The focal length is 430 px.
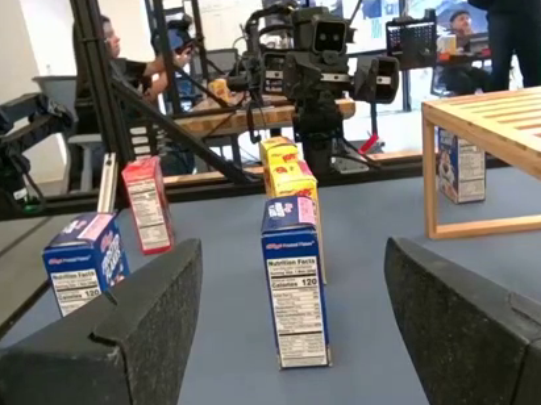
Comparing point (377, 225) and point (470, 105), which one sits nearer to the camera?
point (470, 105)

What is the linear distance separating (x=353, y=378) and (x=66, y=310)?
0.238 meters

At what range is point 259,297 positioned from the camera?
1.487ft

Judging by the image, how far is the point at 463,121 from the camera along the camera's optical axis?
374 millimetres

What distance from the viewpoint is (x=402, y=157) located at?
31.45 inches

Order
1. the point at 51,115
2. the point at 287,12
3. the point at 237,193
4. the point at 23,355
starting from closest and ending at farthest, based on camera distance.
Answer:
the point at 23,355 → the point at 287,12 → the point at 237,193 → the point at 51,115

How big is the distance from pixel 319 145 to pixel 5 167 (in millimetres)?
594

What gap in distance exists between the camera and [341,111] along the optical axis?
0.738 metres

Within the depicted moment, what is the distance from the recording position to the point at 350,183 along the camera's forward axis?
0.775 meters

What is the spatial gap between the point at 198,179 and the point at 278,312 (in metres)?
0.520

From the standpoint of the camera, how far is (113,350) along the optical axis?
0.191 feet

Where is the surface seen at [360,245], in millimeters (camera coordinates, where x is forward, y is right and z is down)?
(541, 112, 53)

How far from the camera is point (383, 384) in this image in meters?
0.327

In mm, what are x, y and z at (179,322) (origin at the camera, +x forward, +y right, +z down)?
(86, -18, 24)

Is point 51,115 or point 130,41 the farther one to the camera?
point 130,41

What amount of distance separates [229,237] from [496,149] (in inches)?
14.98

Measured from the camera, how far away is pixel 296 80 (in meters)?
0.552

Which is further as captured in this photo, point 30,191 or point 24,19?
point 24,19

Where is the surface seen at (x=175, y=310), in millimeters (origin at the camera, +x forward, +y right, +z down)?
(84, -19, 21)

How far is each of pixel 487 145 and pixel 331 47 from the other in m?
0.315

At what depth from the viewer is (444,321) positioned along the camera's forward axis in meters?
0.079

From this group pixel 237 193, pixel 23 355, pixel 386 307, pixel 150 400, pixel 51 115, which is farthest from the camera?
pixel 51 115

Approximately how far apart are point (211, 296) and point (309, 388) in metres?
0.170
